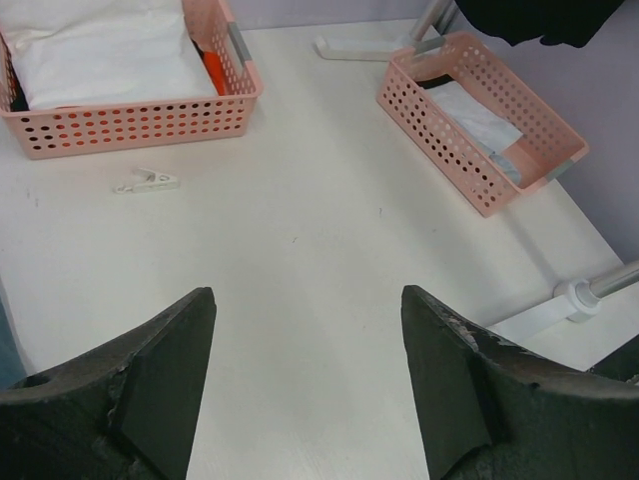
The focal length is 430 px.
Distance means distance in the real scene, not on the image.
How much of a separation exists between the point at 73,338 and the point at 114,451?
0.407 metres

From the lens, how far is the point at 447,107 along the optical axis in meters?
0.754

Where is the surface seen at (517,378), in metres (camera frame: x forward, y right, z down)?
(0.071, 0.033, 0.023)

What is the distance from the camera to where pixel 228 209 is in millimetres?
540

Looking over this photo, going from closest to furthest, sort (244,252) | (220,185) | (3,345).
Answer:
(3,345) < (244,252) < (220,185)

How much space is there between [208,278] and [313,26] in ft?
1.747

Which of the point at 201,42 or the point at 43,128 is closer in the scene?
the point at 43,128

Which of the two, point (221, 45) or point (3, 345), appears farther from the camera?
point (221, 45)

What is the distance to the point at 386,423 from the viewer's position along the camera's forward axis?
0.464 m

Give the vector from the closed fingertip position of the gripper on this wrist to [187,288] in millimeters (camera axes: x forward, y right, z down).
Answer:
(326, -143, 35)

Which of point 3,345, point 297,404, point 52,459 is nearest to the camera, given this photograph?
point 52,459

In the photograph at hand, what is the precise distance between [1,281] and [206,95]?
0.306 m

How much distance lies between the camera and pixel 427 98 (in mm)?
636

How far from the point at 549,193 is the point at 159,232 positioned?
62.8 centimetres

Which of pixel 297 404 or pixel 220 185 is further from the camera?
pixel 220 185

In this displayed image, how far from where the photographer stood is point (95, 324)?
0.429 m

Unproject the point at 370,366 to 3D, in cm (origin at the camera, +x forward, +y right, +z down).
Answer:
(49.2, 5.8, 14.4)

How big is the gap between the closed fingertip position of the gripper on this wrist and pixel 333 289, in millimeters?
380

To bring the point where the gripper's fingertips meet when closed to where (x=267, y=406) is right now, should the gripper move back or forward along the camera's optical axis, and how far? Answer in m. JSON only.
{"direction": "forward", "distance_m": 0.289}

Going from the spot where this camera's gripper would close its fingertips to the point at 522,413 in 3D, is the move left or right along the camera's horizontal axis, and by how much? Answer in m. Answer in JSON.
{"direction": "right", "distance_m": 0.034}

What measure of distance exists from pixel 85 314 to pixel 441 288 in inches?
16.69

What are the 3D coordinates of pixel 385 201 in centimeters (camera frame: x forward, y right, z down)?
(62.0, 9.5, -5.5)

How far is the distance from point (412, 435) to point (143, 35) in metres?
0.590

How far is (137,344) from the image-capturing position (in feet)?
0.303

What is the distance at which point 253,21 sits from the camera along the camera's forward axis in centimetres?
71.8

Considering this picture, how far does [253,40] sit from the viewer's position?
0.713m

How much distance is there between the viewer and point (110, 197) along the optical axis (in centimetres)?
50.3
